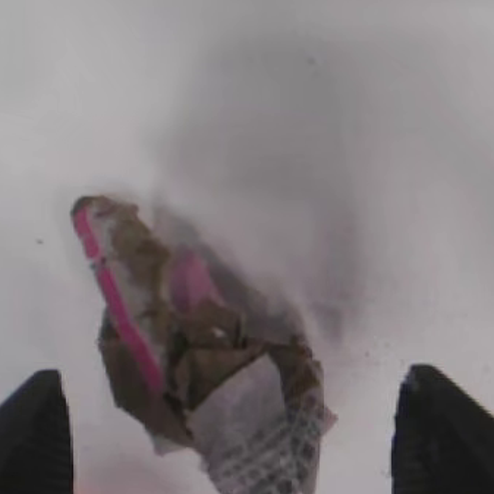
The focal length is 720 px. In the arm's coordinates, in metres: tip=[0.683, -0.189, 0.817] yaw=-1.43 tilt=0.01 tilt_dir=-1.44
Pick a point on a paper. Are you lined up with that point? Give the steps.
Paper: at (204, 370)
Going straight down, the gripper lands at: (228, 388)
Offset right in the picture ≈ -0.003 m
Offset up in the picture ≈ 0.005 m
Picture right, in the arm's axes = (cos(yaw), sin(yaw)) = (cos(-1.43), sin(-1.43)) = (0.140, -0.990)
Picture up, in the arm's axes = (-sin(yaw), cos(yaw)) = (0.990, 0.140)
Move = offset right · picture right + offset up · picture up = -0.003 · (0.140, -0.990) + 0.005 · (0.990, 0.140) = (0.005, 0.004) m
New position = tip + move = (0.683, -0.189) + (0.005, 0.004) = (0.688, -0.185) m
Distance to move = √(0.005² + 0.004²) = 0.006 m
Lined up (within 0.02 m)? 0.006 < 0.02, so yes
